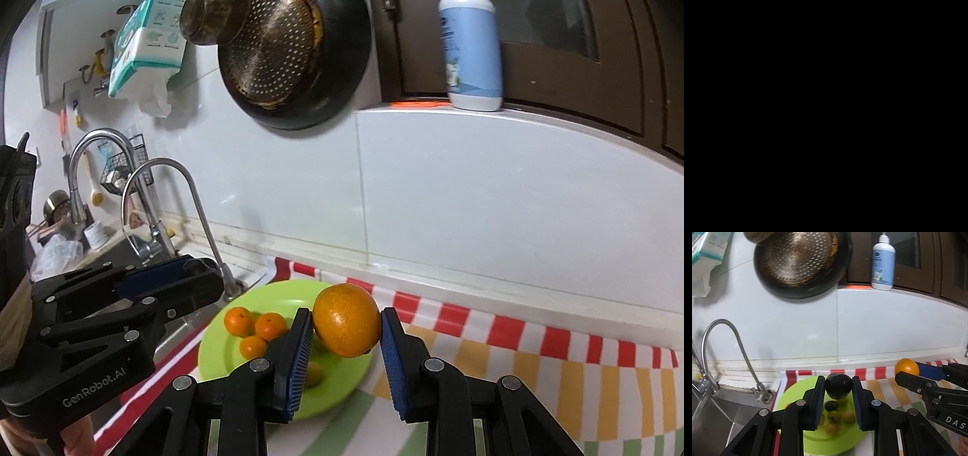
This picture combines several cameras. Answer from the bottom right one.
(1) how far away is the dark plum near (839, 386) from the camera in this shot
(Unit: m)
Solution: Somewhere near 0.107 m.
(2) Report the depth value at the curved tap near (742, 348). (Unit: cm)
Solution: Somewhere near 22.7 cm.
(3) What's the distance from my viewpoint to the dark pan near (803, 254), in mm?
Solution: The dark pan near (803, 254) sits about 191 mm away.
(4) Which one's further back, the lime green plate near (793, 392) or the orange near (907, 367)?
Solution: I'd go with the lime green plate.
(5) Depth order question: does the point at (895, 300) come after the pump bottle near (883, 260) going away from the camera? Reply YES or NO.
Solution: YES
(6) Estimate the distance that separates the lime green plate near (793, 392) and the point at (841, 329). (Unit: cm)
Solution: That's roughly 20.7 cm.
